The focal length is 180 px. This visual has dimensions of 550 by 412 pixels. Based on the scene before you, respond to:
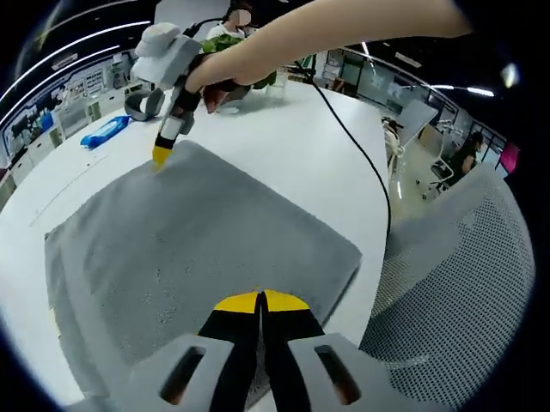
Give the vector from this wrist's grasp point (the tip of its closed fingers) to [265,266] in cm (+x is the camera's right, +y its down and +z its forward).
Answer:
(0.0, 0.7, 5.0)

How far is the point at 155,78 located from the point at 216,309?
0.725 feet

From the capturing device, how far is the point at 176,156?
0.295 metres

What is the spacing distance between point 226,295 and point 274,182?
0.175m

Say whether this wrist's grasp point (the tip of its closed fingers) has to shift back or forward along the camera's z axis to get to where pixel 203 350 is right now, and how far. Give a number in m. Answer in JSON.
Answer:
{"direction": "back", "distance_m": 0.074}

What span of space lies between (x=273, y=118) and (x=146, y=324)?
53.5cm

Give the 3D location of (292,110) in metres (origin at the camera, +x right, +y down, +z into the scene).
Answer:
(0.083, -0.343, 0.564)

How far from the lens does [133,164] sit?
27.1 cm

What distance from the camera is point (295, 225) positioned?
21.6cm

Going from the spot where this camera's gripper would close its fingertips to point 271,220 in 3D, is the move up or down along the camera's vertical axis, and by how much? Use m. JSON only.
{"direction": "up", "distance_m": 0.037}

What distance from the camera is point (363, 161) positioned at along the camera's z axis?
1.202ft

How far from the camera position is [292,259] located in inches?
7.22

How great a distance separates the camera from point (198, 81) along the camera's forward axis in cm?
15.3

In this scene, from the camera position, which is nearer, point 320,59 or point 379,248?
point 379,248

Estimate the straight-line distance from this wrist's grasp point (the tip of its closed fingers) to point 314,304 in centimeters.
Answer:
6.6

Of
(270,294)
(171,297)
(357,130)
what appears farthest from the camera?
(357,130)

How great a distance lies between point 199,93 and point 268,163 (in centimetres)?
16.1

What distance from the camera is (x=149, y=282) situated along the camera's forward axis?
0.463ft

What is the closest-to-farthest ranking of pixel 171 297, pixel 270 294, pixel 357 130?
pixel 270 294 < pixel 171 297 < pixel 357 130

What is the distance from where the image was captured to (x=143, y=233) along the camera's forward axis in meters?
0.179

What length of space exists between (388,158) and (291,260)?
1002 millimetres

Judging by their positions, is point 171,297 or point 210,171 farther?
point 210,171

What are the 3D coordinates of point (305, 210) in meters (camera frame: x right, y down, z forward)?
(0.048, 0.003, 0.235)

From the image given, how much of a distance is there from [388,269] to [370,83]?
23.948 feet

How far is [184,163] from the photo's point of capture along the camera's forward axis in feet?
0.920

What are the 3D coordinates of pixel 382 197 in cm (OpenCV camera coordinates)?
(20.7, -2.0, 28.2)

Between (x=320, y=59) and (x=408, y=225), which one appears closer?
(x=408, y=225)
